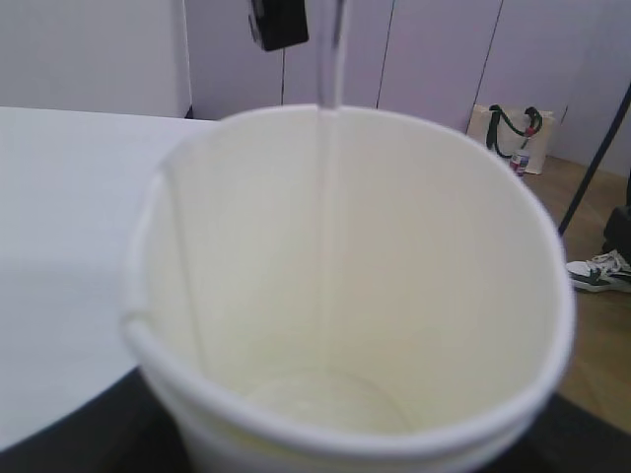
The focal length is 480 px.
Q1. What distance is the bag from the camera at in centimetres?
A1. 180

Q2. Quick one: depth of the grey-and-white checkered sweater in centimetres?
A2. can't see any grey-and-white checkered sweater

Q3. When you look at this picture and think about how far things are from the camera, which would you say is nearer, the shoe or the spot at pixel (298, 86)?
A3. shoe

